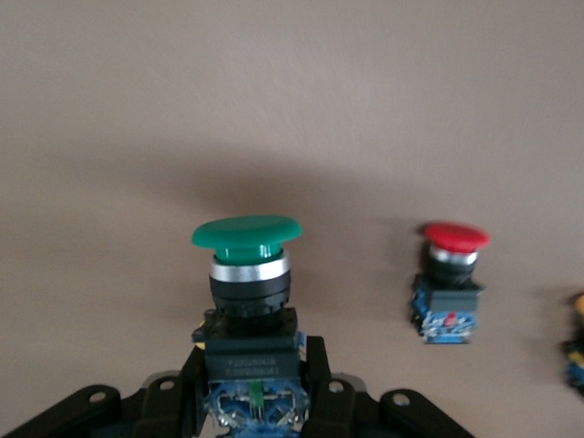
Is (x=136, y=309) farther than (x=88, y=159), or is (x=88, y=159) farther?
(x=136, y=309)

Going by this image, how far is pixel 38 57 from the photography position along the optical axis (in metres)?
0.232

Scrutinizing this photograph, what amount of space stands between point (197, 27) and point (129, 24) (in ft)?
0.137

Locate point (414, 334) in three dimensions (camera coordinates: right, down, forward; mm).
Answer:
(91, 86, 275)

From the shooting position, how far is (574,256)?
26.1 cm

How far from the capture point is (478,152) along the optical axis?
0.245 metres

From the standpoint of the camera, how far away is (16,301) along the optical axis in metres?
0.268

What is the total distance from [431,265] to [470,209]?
48 mm

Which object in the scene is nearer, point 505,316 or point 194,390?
point 194,390

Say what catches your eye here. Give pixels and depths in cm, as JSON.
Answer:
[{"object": "red button", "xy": [450, 280], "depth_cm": 23.9}, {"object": "green button", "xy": [247, 280], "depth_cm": 12.8}]

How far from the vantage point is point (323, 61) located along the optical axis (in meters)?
0.233

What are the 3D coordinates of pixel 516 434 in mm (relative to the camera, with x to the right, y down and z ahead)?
(180, 173, 295)

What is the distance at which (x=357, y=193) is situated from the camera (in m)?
0.251

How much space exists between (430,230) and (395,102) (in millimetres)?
86

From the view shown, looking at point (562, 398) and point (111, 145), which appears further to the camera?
point (562, 398)

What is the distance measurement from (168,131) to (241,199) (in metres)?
0.065

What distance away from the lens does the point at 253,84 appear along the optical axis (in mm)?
236

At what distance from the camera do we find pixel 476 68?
234 mm
